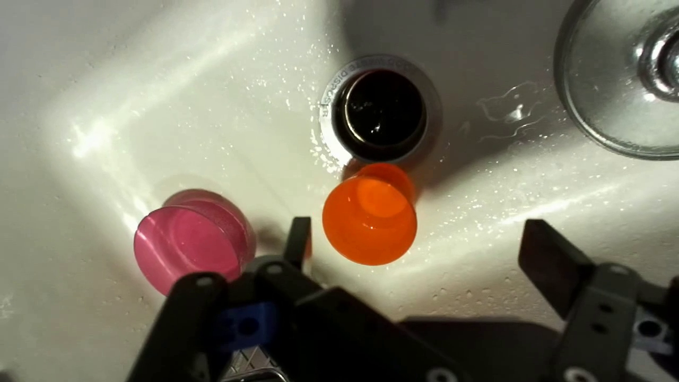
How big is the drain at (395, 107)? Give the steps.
Real size ~ 11.0 cm
Edges: (320, 111), (440, 106)
Size in pixels = sqrt((440 - 320)**2 + (111 - 106)**2) = 120 px
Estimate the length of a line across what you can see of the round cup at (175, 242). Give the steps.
Real size ~ 12.5 cm
Edges: (134, 252), (250, 226)
Size in pixels = sqrt((250 - 134)**2 + (252 - 226)**2) = 119 px
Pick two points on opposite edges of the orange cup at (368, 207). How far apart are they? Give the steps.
Real size ~ 9.3 cm
Edges: (366, 166), (372, 265)
Size in pixels = sqrt((372 - 366)**2 + (265 - 166)**2) = 99 px
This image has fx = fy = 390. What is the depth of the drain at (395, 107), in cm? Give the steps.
Distance = focal length * real size / size in pixels = 390 * 11.0 / 120 = 35.8 cm
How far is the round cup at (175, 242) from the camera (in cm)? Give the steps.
Distance = focal length * real size / size in pixels = 390 * 12.5 / 119 = 41.0 cm
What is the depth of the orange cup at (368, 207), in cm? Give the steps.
Distance = focal length * real size / size in pixels = 390 * 9.3 / 99 = 36.6 cm
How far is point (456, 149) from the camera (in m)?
0.355
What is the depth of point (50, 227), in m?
0.405
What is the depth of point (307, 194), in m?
0.408
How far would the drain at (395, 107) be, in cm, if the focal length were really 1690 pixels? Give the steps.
Distance = focal length * real size / size in pixels = 1690 * 11.0 / 120 = 154.9 cm
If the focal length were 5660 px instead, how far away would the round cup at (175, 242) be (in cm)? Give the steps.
Distance = focal length * real size / size in pixels = 5660 * 12.5 / 119 = 594.5 cm
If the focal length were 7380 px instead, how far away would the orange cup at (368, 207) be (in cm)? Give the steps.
Distance = focal length * real size / size in pixels = 7380 * 9.3 / 99 = 693.3 cm
